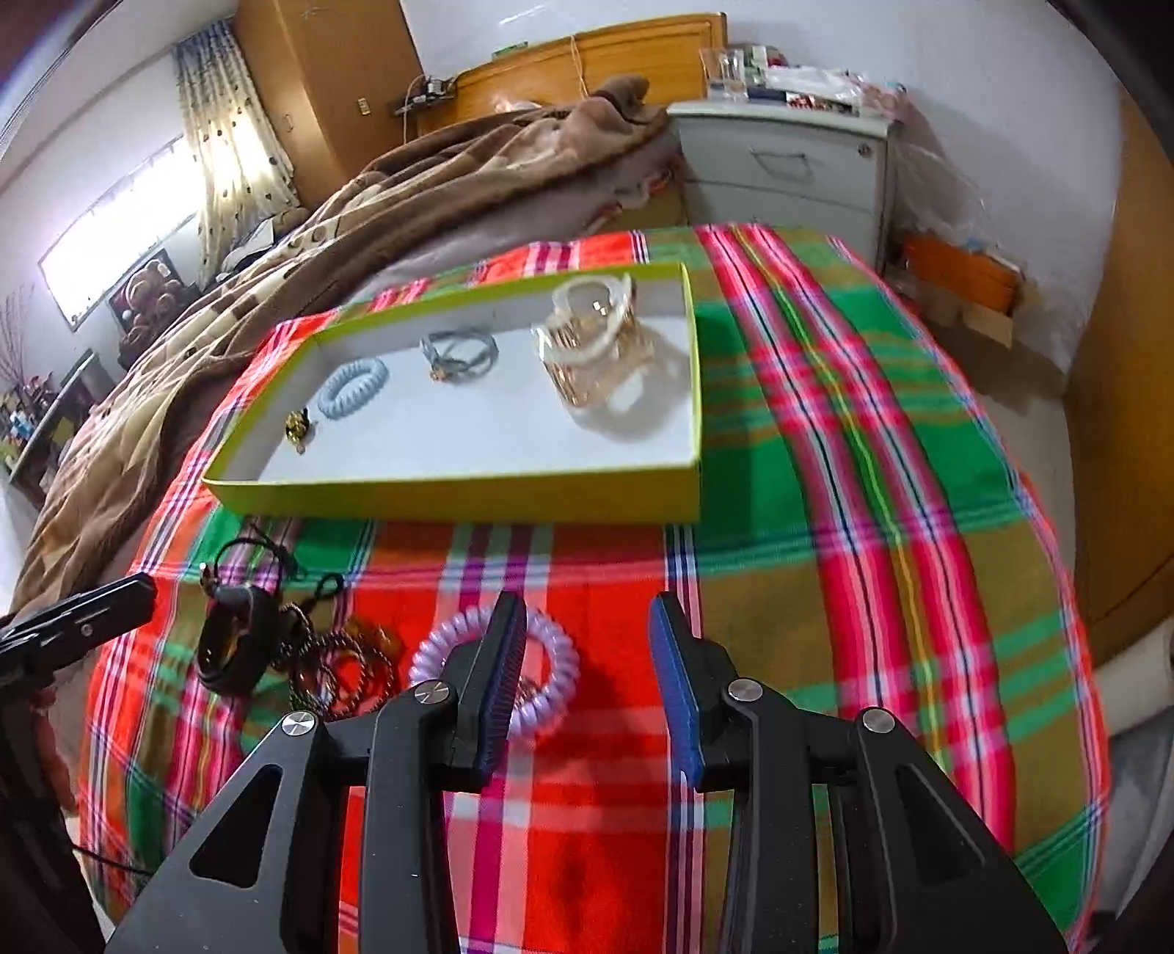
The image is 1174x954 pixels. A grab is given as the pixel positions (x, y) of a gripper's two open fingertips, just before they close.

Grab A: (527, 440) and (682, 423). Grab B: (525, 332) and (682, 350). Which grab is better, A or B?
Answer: B

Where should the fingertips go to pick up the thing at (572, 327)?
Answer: [[533, 356], [663, 335]]

